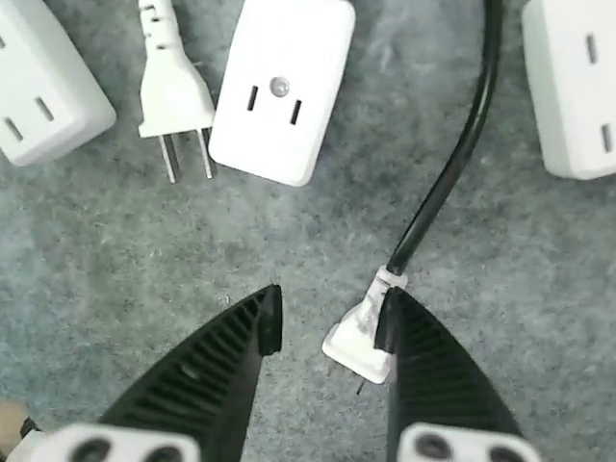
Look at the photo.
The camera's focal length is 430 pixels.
**depth of the white outlet socket at (x=282, y=92)**
Around 121 mm

**depth of the small white two-prong plug at (x=359, y=339)**
Around 152 mm

**depth of the spot at pixel (x=169, y=266)**
Around 159 mm

**depth of the spot at pixel (x=526, y=372)**
Around 161 mm

**depth of the spot at pixel (x=577, y=386)**
Around 161 mm

**depth of the spot at pixel (x=570, y=236)**
Around 142 mm

